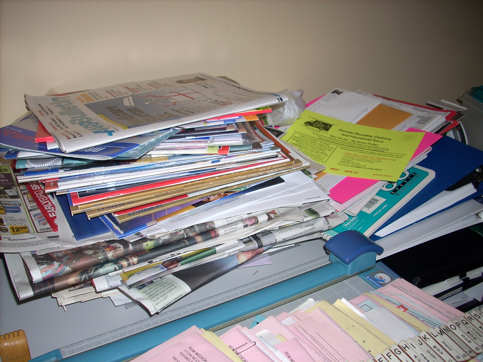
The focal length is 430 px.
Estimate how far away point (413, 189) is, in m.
0.67
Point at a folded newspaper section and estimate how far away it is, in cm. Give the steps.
Location: (164, 247)
Opposite edges: (31, 274), (345, 218)
Span in pixels = √((345 − 31)² + (274 − 218)²) = 319 px
True span ≈ 39.4 cm
Depth = focal length × true span ÷ span in pixels = 430 × 39.4 ÷ 319 = 53.1 cm
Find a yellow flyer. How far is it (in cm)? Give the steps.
Location: (353, 146)
Opposite edges: (286, 133), (410, 158)
Span in pixels = √((410 − 286)² + (158 − 133)²) = 126 px
True span ≈ 21.5 cm
Depth = focal length × true span ÷ span in pixels = 430 × 21.5 ÷ 126 = 73.4 cm
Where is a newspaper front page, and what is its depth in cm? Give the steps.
Location: (141, 107)
Opposite edges: (40, 121), (286, 96)
Span in pixels = √((286 − 40)² + (121 − 96)²) = 247 px
True span ≈ 34.2 cm
Depth = focal length × true span ÷ span in pixels = 430 × 34.2 ÷ 247 = 59.5 cm
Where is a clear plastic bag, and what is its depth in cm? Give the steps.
Location: (288, 108)
Opposite edges: (274, 125), (303, 89)
Span in pixels = √((303 − 274)² + (125 − 89)²) = 46 px
True span ≈ 8.3 cm
Depth = focal length × true span ÷ span in pixels = 430 × 8.3 ÷ 46 = 77.6 cm
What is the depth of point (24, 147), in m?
0.52
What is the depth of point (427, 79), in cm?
107.8
